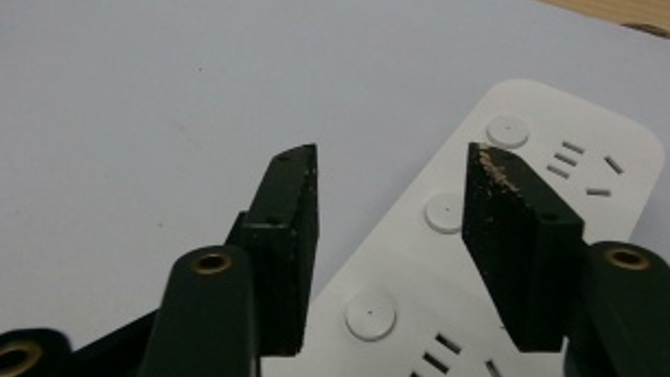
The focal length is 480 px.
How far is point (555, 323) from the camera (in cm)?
7.8
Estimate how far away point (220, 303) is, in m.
0.06
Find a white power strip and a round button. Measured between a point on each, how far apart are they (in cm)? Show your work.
White power strip: at (408, 360), depth ≈ 13.1 cm
Round button: at (371, 307), depth ≈ 14.0 cm
Difference in the image plane ≈ 1.6 cm
Depth difference = 14.0 − 13.1 = 0.9 cm
Distance = √(difference in the image plane² + depth difference²) = √(1.6² + 0.9²) = 1.8 cm
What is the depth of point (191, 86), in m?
0.25
